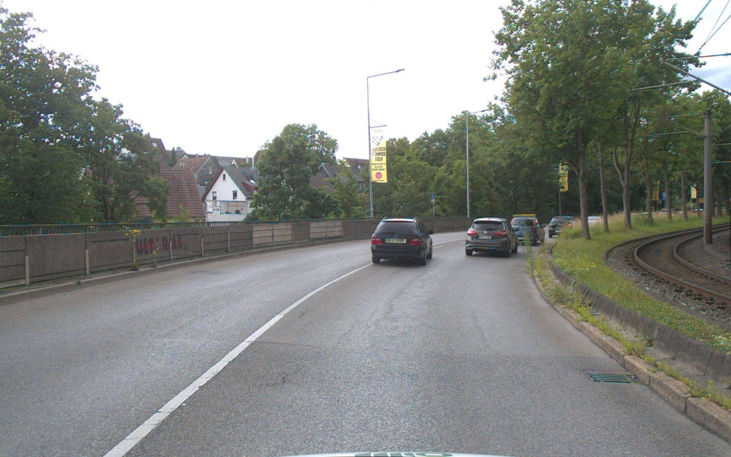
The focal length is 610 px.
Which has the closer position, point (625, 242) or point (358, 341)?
point (358, 341)

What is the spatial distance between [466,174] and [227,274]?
179 ft

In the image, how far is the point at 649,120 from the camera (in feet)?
165

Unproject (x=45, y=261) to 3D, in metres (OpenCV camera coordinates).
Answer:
(-6.34, 0.69, 11.97)

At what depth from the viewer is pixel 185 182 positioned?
224ft

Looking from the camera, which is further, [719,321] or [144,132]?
[144,132]

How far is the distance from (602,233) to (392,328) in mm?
28565

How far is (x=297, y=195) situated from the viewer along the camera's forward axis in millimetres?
44711

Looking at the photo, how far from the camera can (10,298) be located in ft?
33.2

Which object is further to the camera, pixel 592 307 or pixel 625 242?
pixel 625 242

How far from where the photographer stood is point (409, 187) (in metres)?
62.6

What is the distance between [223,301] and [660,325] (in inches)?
290

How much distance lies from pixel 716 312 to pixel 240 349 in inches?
273

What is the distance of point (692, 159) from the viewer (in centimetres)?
7068

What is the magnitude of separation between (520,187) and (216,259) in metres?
64.0

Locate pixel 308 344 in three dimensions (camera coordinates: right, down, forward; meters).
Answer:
(-0.79, 1.43, 7.75)

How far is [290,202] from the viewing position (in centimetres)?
4429

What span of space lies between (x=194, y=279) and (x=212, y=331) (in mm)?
6596

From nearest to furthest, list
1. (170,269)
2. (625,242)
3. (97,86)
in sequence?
1. (170,269)
2. (97,86)
3. (625,242)

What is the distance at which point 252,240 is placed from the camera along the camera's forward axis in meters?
23.9

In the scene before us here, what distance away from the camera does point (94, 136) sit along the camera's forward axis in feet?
82.4

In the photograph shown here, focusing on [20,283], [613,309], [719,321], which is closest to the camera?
[719,321]

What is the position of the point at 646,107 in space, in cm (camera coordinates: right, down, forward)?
(2064, -841, 4609)
